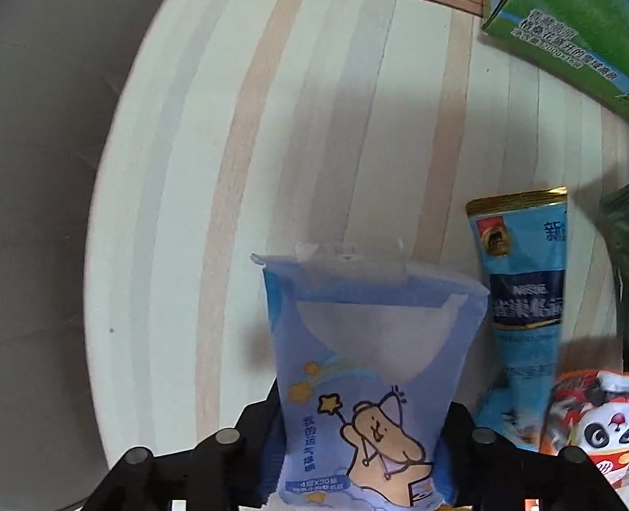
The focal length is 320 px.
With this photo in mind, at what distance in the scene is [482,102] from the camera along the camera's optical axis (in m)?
0.09

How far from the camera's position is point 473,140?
0.09m

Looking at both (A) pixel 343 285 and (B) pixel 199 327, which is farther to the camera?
(B) pixel 199 327

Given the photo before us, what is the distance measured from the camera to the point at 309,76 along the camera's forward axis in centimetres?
9.9

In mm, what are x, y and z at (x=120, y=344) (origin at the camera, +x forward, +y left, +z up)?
(110, 82, -33)

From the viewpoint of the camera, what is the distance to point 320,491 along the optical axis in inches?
3.07

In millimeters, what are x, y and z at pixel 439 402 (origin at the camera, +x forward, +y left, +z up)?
(73, -33, -39)

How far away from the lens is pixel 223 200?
0.338 ft

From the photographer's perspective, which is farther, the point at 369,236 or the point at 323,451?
the point at 369,236

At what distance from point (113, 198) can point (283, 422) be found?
10.4 cm

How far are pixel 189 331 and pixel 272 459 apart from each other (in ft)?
0.18

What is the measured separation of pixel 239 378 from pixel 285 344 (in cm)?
3.8

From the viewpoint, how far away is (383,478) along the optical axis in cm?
7.4

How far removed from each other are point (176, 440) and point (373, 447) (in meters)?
0.09

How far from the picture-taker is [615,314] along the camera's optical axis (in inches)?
3.57

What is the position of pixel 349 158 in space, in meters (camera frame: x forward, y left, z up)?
(0.098, -0.011, 0.031)

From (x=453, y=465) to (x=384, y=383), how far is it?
29 mm

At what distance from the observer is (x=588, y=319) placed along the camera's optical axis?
0.301 ft

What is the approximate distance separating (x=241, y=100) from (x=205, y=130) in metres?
0.02

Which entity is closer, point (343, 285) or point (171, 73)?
point (343, 285)

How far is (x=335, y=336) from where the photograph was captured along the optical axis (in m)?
0.08
